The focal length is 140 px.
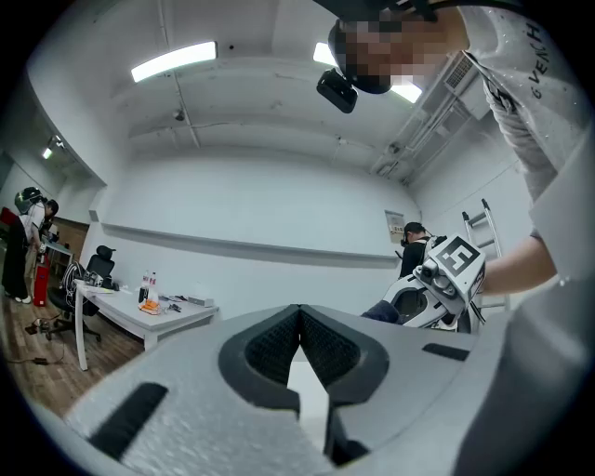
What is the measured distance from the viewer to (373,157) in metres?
2.13

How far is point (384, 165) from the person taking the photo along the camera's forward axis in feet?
7.24

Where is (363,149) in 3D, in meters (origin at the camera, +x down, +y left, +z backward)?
(-1.485, -1.094, -2.021)

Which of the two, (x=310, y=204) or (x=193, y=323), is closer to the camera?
(x=193, y=323)

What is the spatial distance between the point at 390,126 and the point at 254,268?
111.69 inches

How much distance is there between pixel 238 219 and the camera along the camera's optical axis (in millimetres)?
1622

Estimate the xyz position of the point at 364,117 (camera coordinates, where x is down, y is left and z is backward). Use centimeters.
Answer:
(-175.9, -98.0, -157.9)

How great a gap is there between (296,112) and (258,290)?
239.7 cm

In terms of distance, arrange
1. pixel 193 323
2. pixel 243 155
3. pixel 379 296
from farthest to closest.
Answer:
pixel 243 155, pixel 379 296, pixel 193 323

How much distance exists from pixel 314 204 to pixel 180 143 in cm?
268.0

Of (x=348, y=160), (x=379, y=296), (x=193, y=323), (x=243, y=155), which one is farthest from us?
(x=348, y=160)

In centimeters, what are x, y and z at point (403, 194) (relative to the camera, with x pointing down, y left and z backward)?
(-85.7, -211.4, -239.1)

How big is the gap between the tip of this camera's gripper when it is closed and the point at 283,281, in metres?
1.53

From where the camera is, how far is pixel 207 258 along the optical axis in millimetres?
1474

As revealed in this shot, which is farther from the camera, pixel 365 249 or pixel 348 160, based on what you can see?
pixel 348 160

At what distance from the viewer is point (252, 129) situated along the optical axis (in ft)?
5.89

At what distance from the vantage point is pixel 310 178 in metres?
2.03

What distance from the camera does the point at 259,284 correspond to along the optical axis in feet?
4.93

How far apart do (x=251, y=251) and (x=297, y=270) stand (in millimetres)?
579

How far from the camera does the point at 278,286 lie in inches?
60.19

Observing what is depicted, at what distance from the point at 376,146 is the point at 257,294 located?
286.0cm

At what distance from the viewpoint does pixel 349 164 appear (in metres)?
2.34

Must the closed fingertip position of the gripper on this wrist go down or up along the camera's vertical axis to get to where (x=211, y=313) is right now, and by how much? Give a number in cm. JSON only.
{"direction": "down", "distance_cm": 71.9}

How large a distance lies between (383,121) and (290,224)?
6.939ft

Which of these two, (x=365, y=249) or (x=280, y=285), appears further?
(x=365, y=249)

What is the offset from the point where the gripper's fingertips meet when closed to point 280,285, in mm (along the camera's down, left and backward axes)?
(500, 209, -1427)

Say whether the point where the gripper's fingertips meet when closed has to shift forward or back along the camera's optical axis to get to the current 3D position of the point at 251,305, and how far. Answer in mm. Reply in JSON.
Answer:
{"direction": "forward", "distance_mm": 1300}
